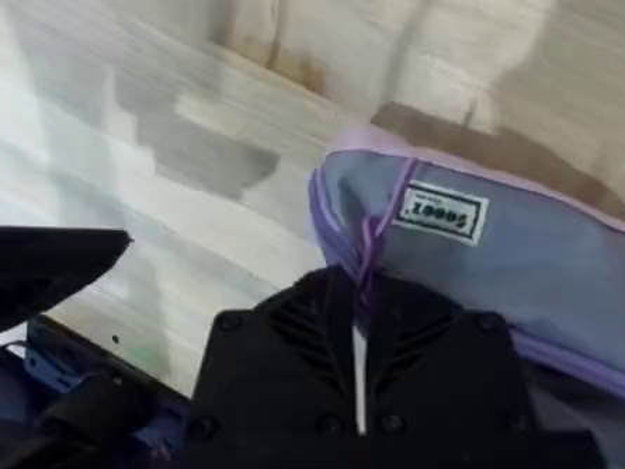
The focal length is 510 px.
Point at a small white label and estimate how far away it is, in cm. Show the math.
Pixel: (441, 215)
Edges: (402, 201), (485, 223)
Apparent span = √((485 − 402)² + (223 − 201)²) = 86 px
True span ≈ 3.6 cm
Depth = focal length × true span ÷ apparent span = 510 × 3.6 ÷ 86 = 21.3 cm
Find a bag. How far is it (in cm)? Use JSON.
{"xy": [559, 281], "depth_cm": 21.3}
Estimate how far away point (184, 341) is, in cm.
41.6
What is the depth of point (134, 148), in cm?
35.6
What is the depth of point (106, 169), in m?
0.371
